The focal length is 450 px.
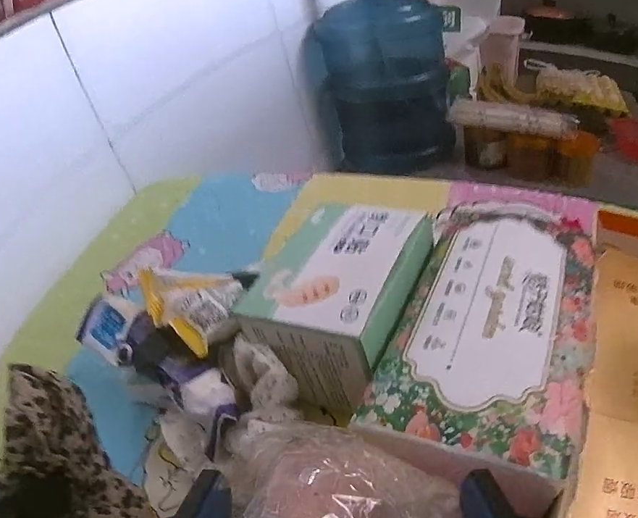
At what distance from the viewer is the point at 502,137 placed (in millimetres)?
863

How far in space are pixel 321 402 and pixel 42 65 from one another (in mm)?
449

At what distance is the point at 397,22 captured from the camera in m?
0.781

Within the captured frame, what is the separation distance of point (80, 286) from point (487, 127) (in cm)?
80.9

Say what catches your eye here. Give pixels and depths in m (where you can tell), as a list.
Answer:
- floral tissue box (490, 329): 0.166 m
- white lace cloth (266, 387)
- blue water jug (382, 76)
- green-white box (338, 293): 0.189 m

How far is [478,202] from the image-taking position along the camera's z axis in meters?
0.336

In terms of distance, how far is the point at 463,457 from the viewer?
0.444 feet

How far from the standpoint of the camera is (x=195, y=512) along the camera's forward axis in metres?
0.087

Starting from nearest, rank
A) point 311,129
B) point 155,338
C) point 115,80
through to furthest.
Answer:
point 155,338 < point 115,80 < point 311,129

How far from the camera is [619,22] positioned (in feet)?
4.498

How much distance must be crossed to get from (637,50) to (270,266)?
6.445 ft

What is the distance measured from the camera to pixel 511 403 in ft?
0.462

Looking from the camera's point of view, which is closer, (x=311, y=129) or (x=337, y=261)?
(x=337, y=261)

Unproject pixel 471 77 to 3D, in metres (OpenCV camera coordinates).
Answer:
(0.408, -0.530, 1.133)

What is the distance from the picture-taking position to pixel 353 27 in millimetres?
810

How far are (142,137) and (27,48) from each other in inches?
8.04

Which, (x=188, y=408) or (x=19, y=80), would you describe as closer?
(x=188, y=408)

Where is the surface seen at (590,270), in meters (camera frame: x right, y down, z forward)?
(0.132, 0.000, 0.190)
